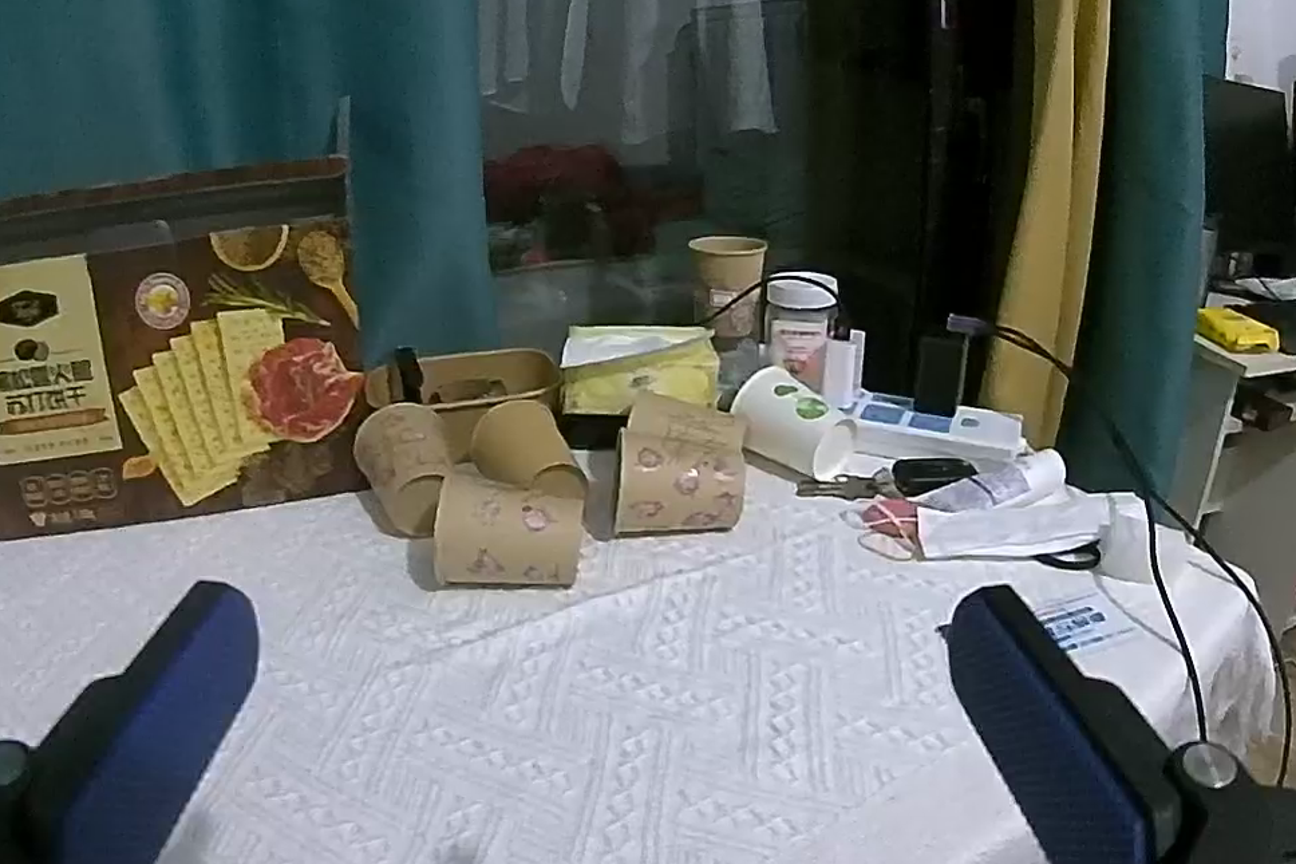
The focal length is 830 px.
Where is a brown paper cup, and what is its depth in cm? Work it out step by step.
Location: (501, 535)
Edge pixels: (435, 526), (581, 533)
Apparent size = √((581 − 435)² + (533 − 526)²) = 146 px
Actual size ≈ 8.6 cm
Depth = focal length × actual size ÷ apparent size = 830 × 8.6 ÷ 146 = 48.9 cm
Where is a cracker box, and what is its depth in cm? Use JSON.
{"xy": [151, 347], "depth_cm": 53.1}
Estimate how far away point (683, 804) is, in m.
0.330
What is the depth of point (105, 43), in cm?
54.8
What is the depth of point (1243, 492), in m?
1.116
